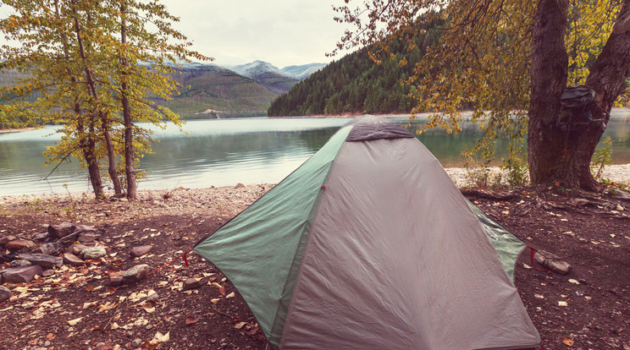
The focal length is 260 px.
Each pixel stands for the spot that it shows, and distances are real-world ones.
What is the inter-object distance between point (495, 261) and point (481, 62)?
6452 mm

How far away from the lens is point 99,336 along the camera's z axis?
296 centimetres

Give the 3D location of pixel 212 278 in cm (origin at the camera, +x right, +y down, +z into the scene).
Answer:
(-162, 164, 412)

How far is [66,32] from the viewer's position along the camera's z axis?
726cm

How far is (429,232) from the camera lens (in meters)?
2.89

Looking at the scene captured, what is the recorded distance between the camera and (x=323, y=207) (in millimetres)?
2924

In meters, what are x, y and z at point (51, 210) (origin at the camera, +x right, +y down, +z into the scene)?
(-7.91, 1.08, 7.79)

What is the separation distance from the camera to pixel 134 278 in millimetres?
3975

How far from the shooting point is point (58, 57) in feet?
23.7

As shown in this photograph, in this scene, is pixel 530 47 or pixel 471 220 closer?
pixel 471 220

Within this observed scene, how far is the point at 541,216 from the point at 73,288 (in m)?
8.49

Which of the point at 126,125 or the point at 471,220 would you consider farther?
the point at 126,125

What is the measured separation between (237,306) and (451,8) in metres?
8.07

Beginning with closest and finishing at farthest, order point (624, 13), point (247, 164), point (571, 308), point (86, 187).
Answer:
point (571, 308)
point (624, 13)
point (86, 187)
point (247, 164)

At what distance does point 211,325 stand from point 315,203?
194cm

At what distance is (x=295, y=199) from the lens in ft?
11.3

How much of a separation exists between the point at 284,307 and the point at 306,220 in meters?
0.89

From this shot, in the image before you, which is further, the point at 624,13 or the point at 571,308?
the point at 624,13

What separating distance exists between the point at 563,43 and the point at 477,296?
21.2ft

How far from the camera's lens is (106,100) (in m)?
8.01

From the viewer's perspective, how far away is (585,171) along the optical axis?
6.11m

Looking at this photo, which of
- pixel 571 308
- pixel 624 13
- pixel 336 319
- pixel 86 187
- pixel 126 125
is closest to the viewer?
pixel 336 319

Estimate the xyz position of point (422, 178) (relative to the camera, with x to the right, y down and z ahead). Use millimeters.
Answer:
(1352, 48, 3277)
